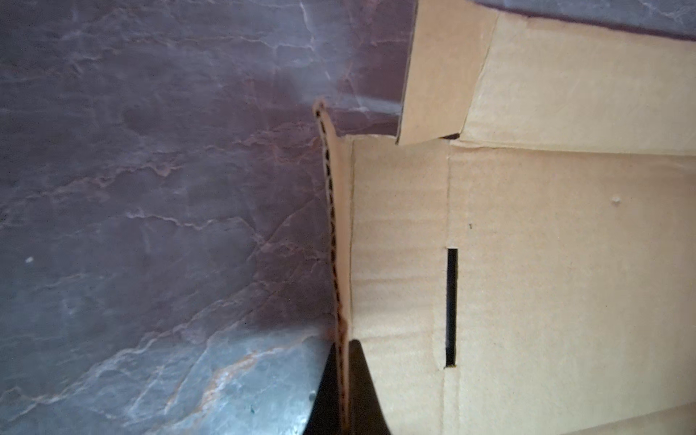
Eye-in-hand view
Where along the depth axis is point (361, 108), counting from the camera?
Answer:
5.0 inches.
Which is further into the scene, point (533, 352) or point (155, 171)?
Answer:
Point (533, 352).
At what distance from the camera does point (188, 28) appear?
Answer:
4.5 inches.
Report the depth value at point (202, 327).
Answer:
4.4 inches.
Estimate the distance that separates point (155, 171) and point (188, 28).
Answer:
2.5 inches.
